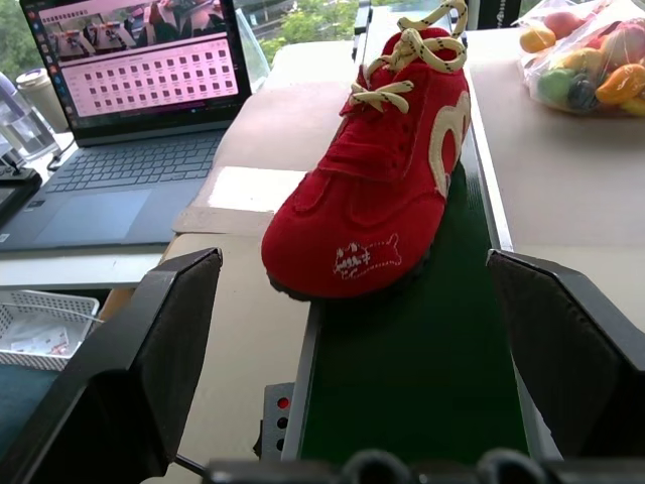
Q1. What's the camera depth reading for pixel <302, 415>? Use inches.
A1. 5.9 inches.

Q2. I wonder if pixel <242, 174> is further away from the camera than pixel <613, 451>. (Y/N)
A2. Y.

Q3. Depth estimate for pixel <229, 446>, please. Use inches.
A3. 8.2 inches.

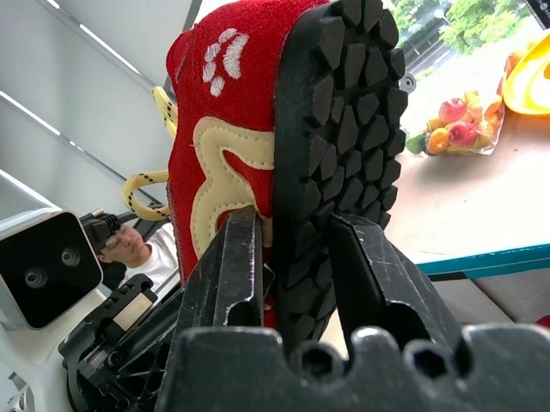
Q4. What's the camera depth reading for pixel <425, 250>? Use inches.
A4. 16.0 inches.

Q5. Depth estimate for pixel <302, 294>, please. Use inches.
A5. 4.2 inches.

